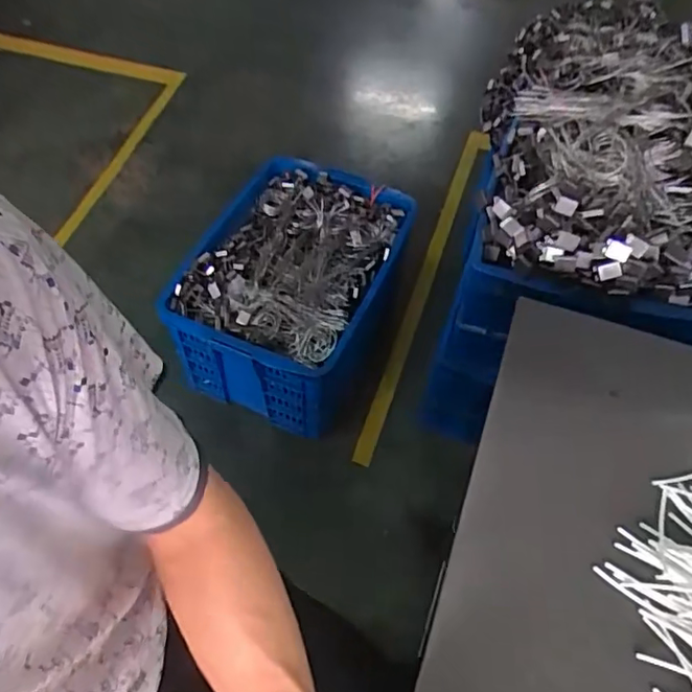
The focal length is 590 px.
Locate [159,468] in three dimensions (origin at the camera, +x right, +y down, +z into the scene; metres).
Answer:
(-0.117, 0.077, 0.362)

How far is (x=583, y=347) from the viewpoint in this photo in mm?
790

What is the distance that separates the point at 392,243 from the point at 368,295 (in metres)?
0.18

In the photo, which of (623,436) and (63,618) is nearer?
(63,618)

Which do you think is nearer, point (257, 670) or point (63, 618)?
point (63, 618)

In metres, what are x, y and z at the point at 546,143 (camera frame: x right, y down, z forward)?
(0.357, -0.362, 1.081)

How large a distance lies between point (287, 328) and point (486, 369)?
47.0cm

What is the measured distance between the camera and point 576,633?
1.995 ft

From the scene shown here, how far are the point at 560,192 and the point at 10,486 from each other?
0.96 metres

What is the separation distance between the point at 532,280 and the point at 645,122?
350 mm

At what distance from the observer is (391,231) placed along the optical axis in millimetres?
1539

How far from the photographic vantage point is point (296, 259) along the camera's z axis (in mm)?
1547

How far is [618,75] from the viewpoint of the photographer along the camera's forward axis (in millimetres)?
1105

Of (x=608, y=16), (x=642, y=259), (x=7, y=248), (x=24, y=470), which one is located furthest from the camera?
(x=608, y=16)

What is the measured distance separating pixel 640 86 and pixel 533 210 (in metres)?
0.30

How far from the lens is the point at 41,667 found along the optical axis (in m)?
0.33

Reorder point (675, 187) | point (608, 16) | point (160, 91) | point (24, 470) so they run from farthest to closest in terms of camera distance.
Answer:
point (160, 91)
point (608, 16)
point (675, 187)
point (24, 470)

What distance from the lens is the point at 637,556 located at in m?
0.64

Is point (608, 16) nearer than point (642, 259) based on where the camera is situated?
No

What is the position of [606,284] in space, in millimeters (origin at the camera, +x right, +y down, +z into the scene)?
(416, -98, 970)

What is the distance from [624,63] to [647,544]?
867 mm

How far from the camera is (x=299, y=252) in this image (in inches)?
63.45

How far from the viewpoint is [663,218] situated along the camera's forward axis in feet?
3.43
